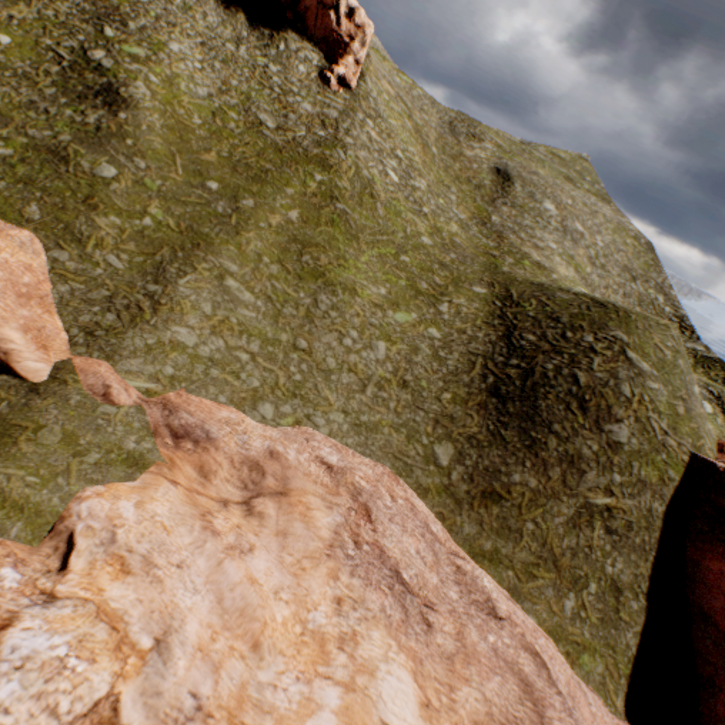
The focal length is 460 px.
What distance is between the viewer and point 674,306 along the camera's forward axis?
189 ft

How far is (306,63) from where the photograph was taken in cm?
4568

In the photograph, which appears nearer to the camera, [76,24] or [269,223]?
[269,223]

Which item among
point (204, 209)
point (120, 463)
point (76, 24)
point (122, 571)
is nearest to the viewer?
point (122, 571)

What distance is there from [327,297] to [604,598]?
2301 centimetres

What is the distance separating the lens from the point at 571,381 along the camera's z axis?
28933 mm

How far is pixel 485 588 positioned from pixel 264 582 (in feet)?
33.4

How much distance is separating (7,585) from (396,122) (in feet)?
170

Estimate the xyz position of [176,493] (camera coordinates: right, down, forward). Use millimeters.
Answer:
(-7719, 5419, 18149)

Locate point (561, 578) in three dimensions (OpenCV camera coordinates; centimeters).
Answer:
(1026, 1126, 2342)

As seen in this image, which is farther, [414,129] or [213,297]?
[414,129]

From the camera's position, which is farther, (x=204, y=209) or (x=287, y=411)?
(x=204, y=209)

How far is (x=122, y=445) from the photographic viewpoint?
60.7 ft

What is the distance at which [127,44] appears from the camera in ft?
120

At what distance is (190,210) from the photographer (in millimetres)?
29730

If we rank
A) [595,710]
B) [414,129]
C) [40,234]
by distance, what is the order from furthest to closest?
[414,129], [40,234], [595,710]

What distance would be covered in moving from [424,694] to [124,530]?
485 inches

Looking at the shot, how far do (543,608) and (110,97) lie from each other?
41.6 m

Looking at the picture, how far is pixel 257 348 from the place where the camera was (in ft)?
82.0

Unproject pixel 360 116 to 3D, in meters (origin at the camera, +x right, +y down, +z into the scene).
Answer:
(-0.35, -23.19, 45.27)

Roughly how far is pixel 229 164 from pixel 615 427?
1241 inches

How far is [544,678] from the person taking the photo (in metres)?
18.3

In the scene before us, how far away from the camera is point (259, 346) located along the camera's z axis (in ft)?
82.5
